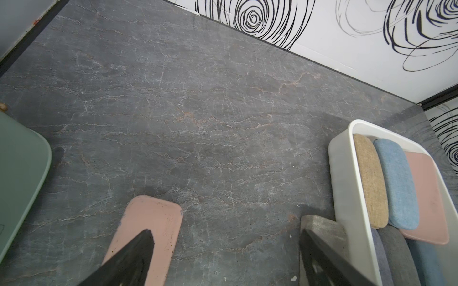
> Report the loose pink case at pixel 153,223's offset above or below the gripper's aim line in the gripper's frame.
8.0 cm down
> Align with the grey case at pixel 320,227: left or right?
right
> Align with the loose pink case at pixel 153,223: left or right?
left
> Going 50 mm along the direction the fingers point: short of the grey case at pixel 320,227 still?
yep
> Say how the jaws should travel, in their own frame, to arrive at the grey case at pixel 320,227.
14.8 cm right, then 13.8 cm down, then 10.9 cm forward
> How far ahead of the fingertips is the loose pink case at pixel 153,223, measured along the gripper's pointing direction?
about 7.1 cm
